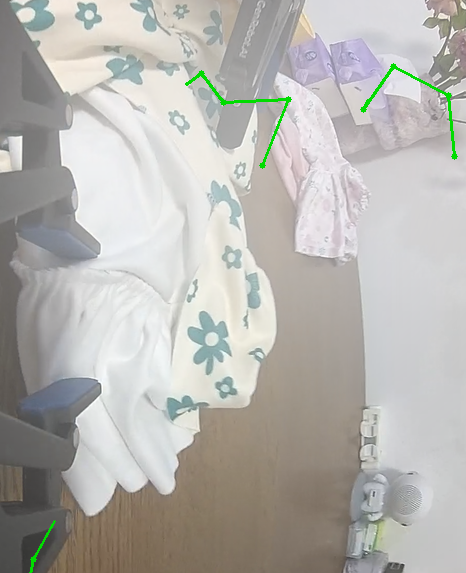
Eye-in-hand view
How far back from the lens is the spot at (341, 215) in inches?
18.1 inches
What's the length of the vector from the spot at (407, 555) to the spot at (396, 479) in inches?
6.2 inches
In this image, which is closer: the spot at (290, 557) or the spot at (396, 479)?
The spot at (290, 557)
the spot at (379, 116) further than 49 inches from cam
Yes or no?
No
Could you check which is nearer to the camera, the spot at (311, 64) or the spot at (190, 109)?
The spot at (190, 109)
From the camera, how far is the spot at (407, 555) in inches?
19.5 inches
